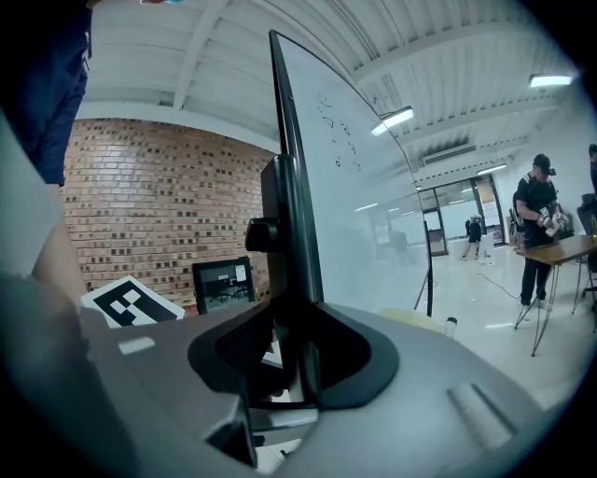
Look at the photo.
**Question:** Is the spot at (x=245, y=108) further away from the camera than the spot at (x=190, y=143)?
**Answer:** yes

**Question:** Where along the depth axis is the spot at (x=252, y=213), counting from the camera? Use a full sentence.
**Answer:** The distance from the camera to the spot at (x=252, y=213) is 1.234 meters.

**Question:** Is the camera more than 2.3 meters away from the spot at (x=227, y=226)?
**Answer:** no

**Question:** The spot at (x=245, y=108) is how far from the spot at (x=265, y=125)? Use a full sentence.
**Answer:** In the real scene, the spot at (x=265, y=125) and the spot at (x=245, y=108) are separated by 0.347 meters, point to point.

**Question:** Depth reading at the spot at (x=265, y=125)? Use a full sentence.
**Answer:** The photo places the spot at (x=265, y=125) at a depth of 1.490 meters.

